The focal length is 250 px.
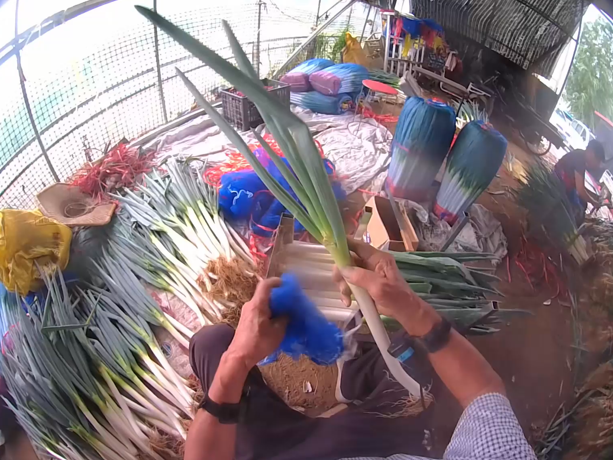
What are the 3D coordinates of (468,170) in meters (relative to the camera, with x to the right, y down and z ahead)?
(0.886, -0.327, 1.121)

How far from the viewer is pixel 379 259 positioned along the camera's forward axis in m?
0.344

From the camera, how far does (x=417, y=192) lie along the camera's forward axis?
1.399 m

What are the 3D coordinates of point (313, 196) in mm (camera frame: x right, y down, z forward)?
(9, -45, 338)

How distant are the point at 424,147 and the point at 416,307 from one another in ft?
3.683

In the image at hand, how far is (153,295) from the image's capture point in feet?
2.875

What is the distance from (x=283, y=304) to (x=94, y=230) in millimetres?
1305

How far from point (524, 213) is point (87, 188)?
3.468 metres

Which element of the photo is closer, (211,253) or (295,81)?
(211,253)

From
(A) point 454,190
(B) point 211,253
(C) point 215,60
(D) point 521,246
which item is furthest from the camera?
(D) point 521,246

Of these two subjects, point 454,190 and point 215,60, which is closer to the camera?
point 215,60

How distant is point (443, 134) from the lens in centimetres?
110.6

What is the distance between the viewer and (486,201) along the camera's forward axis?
1702mm

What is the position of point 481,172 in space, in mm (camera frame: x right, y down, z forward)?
(960, -320, 1087)

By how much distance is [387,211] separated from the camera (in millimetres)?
1098

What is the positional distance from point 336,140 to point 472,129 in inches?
40.48

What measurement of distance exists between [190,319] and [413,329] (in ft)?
2.723

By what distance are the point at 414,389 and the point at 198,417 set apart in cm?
38.4

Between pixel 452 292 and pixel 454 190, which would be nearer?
pixel 452 292

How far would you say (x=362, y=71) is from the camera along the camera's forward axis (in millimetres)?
2125

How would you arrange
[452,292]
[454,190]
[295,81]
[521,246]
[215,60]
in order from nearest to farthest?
[215,60] → [452,292] → [454,190] → [521,246] → [295,81]

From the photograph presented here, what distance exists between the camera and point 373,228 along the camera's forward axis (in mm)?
1061

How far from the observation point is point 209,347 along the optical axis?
434 mm
